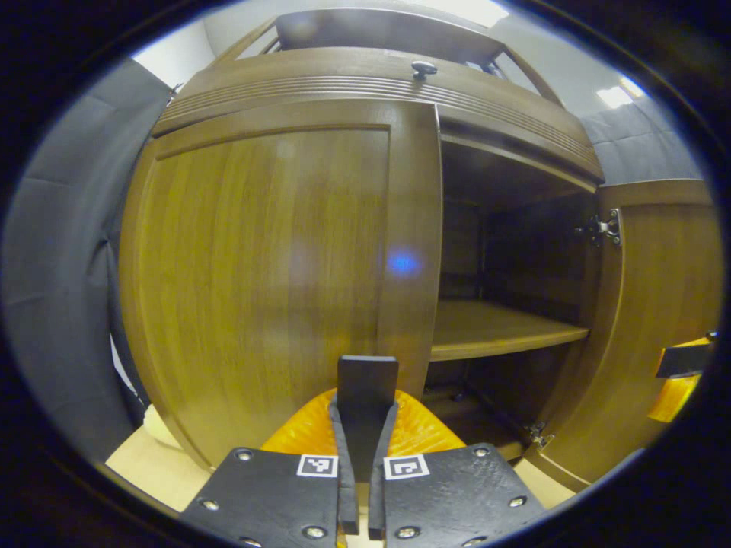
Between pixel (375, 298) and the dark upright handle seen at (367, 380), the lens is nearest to the dark upright handle seen at (367, 380).
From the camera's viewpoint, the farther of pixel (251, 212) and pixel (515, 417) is pixel (515, 417).
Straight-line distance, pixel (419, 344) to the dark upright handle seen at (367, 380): 4.7cm.
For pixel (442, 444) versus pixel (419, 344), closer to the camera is pixel (442, 444).
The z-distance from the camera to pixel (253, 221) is 14.2cm.
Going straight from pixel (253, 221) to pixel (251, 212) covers 0.7cm.
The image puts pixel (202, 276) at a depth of 14.3cm.
